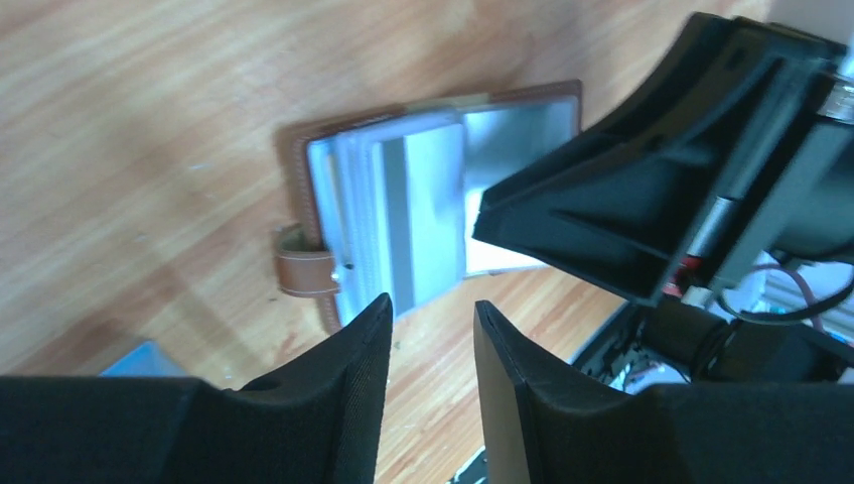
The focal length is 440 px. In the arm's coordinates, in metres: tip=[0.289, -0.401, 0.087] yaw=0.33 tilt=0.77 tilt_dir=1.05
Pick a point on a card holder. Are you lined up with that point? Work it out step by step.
Card holder: at (396, 166)
Where the gripper would land if it went straight down: (359, 248)
Offset right in the image: about 0.020 m
Offset up in the image: about 0.033 m
Image right, in the arm's axes = (cos(yaw), sin(yaw)) = (cos(0.33), sin(0.33)) = (0.946, 0.324)
Image up, in the arm's axes = (-sin(yaw), cos(yaw)) = (-0.324, 0.946)
Move = offset right * image right + offset up * image up = 0.020 * (0.946, 0.324) + 0.033 * (-0.324, 0.946) = (0.008, 0.038) m
Target = tip + move = (0.289, -0.401) + (0.008, 0.038) = (0.297, -0.363) m
Distance to move = sqrt(0.008^2 + 0.038^2) = 0.039 m
Lined up (within 0.02 m)? 0.039 >= 0.02, so no
